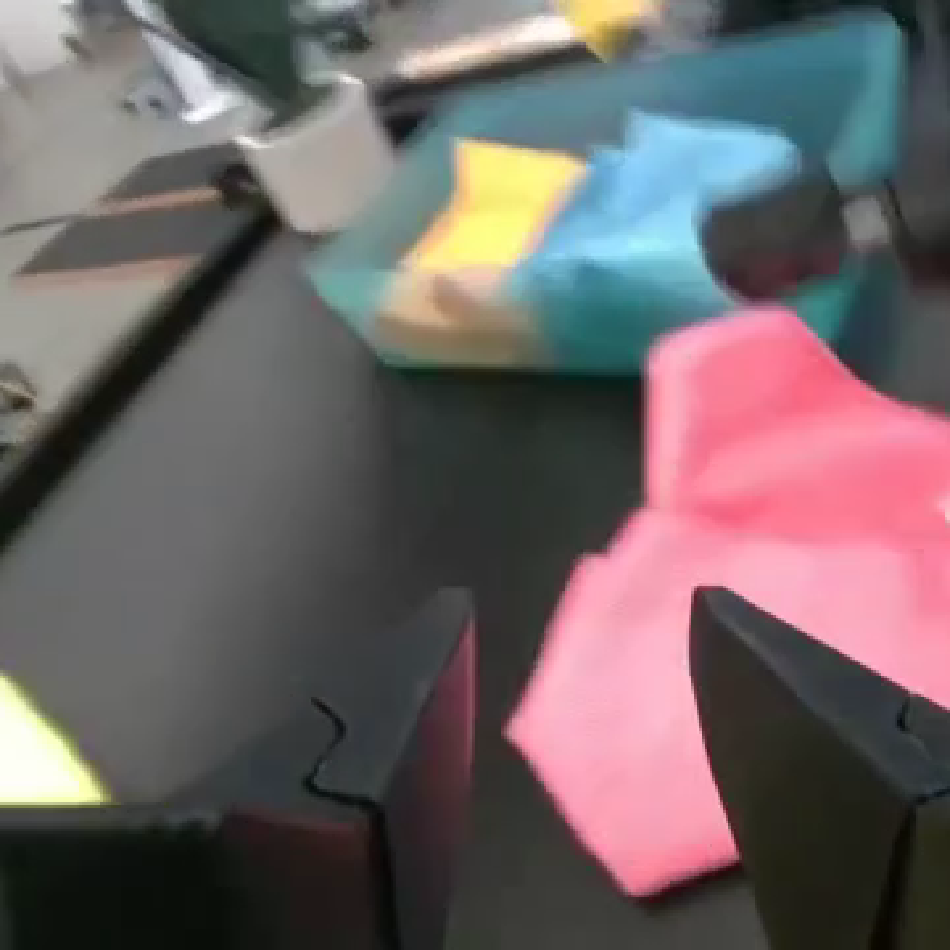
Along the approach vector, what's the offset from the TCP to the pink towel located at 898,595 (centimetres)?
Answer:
About 12.4 centimetres, forward only.
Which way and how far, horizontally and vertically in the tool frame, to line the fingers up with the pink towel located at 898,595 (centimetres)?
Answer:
Go 10.2 centimetres to the right and 5.9 centimetres down.
